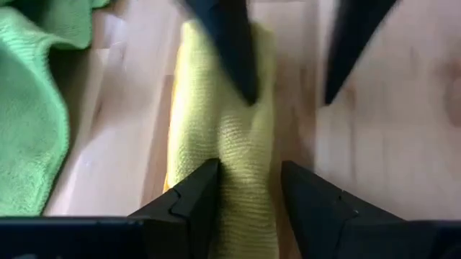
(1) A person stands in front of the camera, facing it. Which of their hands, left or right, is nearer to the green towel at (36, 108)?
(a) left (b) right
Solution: b
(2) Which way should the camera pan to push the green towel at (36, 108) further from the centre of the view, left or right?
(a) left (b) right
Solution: b
